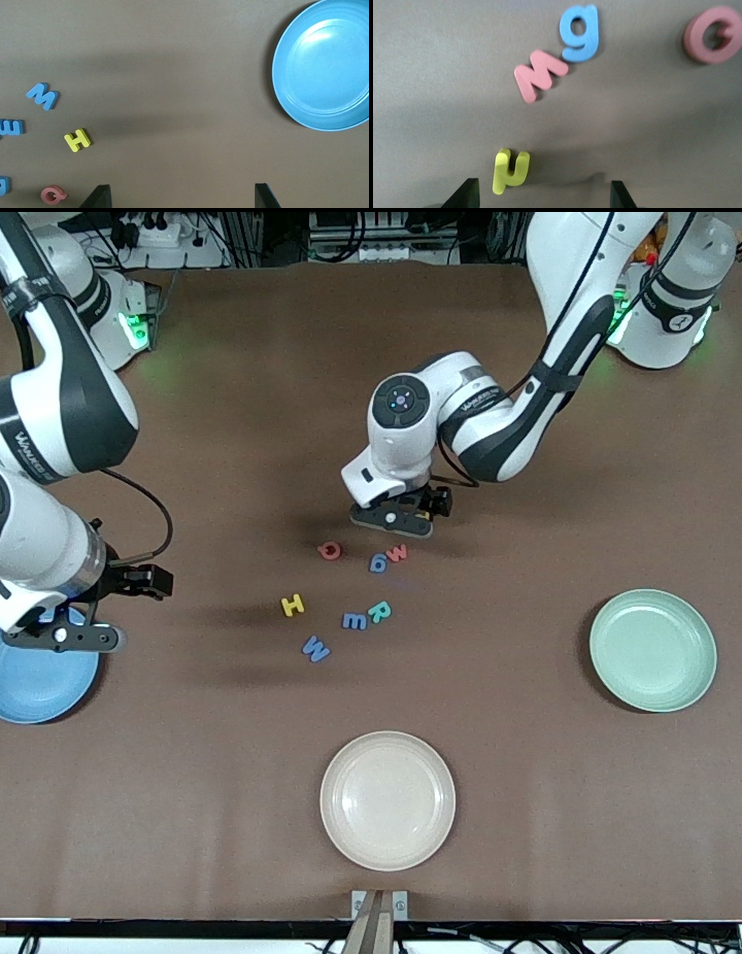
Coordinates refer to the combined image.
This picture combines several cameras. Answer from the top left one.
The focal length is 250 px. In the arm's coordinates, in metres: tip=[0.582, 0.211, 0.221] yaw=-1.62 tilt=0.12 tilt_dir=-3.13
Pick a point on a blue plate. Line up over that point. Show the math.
Blue plate: at (340, 61)
Where the gripper would land: (190, 102)
Offset right in the picture ≈ 0.232 m
Offset up in the picture ≈ 0.060 m
Picture right, in the arm's axes = (cos(yaw), sin(yaw)) = (cos(-1.62), sin(-1.62)) = (-0.049, -0.999)
Picture up, in the arm's axes = (-sin(yaw), cos(yaw)) = (0.999, -0.049)
Move = offset right * picture right + offset up * picture up = 0.232 * (-0.049, -0.999) + 0.060 * (0.999, -0.049) = (0.049, -0.235) m
Target = tip + move = (0.582, 0.211) + (0.049, -0.235) = (0.631, -0.024) m
Distance to move = sqrt(0.049^2 + (-0.235)^2) = 0.240 m
Lined up before the move (within 0.02 m)? 0.240 >= 0.02, so no
